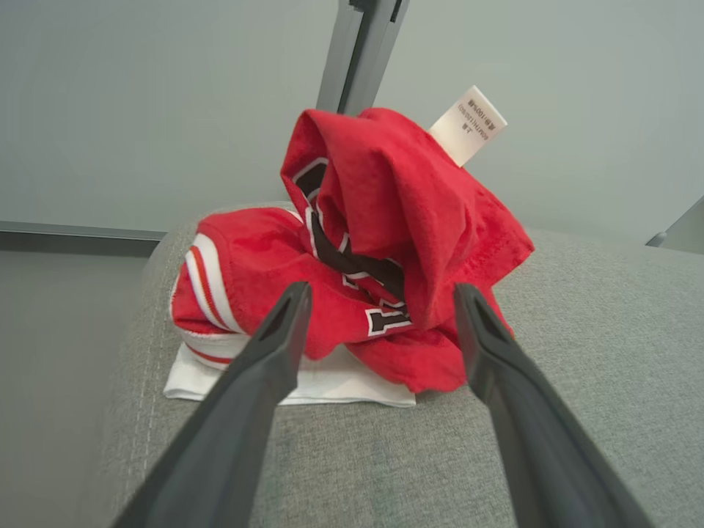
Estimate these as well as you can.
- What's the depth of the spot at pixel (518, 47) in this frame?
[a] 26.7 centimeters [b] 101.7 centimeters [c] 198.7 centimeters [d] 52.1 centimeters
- [d] 52.1 centimeters
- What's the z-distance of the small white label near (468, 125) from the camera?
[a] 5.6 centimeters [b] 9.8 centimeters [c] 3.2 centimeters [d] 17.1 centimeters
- [d] 17.1 centimeters
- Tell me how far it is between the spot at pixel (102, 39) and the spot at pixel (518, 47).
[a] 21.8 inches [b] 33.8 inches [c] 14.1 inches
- [a] 21.8 inches
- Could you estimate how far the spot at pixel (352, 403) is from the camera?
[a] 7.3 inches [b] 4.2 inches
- [a] 7.3 inches
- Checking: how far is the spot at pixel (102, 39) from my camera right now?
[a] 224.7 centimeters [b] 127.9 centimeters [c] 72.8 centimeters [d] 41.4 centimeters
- [d] 41.4 centimeters
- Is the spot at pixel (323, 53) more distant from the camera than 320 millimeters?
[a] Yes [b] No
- [a] Yes
